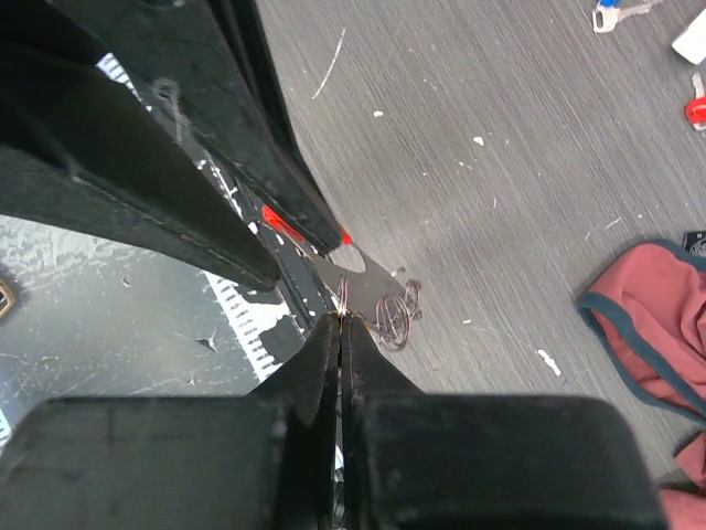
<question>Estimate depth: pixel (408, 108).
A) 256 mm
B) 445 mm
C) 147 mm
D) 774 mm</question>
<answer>B)</answer>
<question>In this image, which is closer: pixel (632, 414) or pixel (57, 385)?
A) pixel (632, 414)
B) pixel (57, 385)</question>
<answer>A)</answer>
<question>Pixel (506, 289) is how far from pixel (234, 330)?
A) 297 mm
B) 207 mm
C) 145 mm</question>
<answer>A)</answer>
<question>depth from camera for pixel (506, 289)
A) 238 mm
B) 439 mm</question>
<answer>B)</answer>
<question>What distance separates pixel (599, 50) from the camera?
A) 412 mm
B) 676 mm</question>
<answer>A)</answer>
